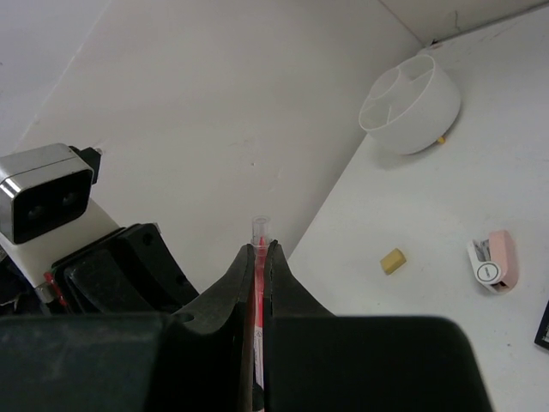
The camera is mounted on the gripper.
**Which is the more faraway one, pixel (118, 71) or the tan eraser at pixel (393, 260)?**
Pixel (118, 71).

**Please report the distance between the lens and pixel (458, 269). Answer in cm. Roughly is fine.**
41 centimetres.

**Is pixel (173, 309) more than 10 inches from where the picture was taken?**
No.

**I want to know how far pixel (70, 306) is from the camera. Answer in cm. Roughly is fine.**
18 centimetres.

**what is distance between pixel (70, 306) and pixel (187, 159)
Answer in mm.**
530 millimetres.

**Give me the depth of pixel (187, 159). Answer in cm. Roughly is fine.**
68 centimetres.

